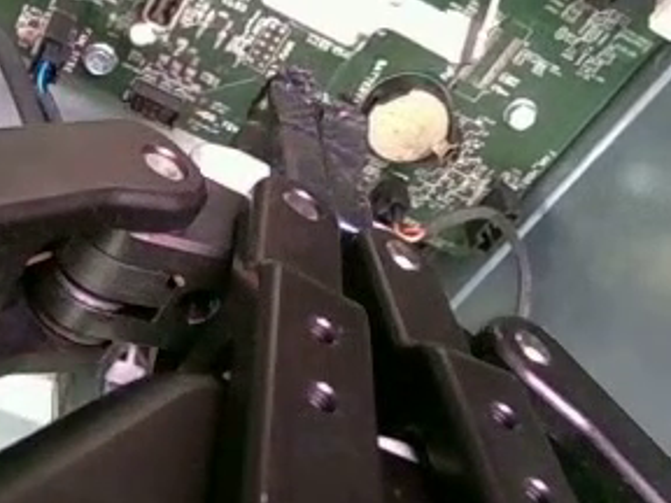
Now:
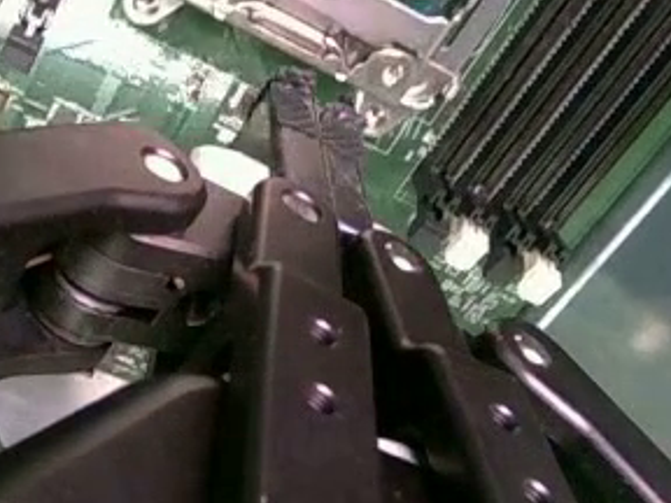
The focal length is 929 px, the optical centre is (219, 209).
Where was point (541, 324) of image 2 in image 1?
[666, 76]
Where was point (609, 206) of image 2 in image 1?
out of view
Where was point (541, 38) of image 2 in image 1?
out of view
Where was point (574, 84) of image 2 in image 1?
out of view
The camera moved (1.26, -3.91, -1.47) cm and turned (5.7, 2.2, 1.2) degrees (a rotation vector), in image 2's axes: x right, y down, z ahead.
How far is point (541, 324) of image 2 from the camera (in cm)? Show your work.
In image 1: (666, 76)
Lens distortion: small
Without the rotation = (666, 76) rotated by (-5.7, -2.2, -1.2) degrees = (617, 162)
Parallax in y = 162 - 324 = -162 px
Pixels from centre = 162 - 209 = -47 px
Depth = (focal length * move down - pixels from centre * move ahead) / parallax = (929 * (-3.91) - (-47) * (-1.47)) / (-162) = (-3632.39 - 69.09) / (-162) = -3701.48 / (-162) = 22.8 cm
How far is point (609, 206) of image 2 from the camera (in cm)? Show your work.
In image 1: out of view, so can't triangulate
Estimated depth ≈ 21.6 cm
